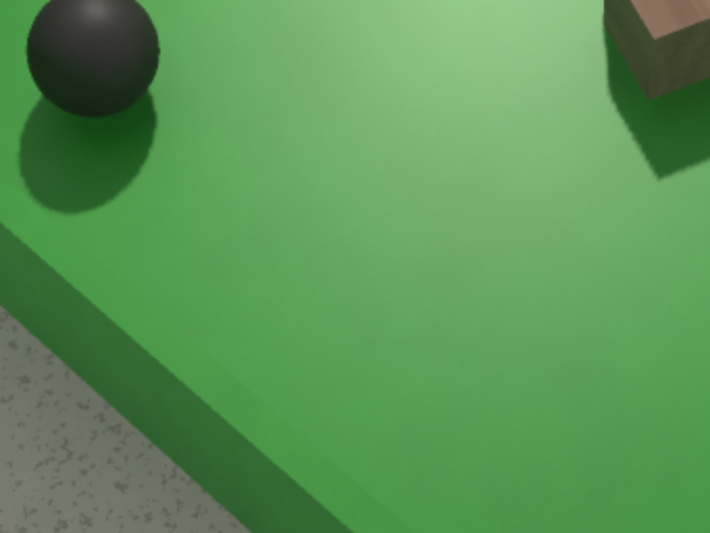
**Question:** Work out how far pixel 219,463 is from the camera's viewpoint. Measure in centimetres.
**Answer:** 54.7 centimetres.

**Question:** Would you say the cube @ 675,11 sits under 100 centimetres away from the camera? (yes/no)
**Answer:** Yes.

**Question:** Estimate the camera's range to the ball @ 92,51. Measure in centimetres.
**Answer:** 61.2 centimetres.

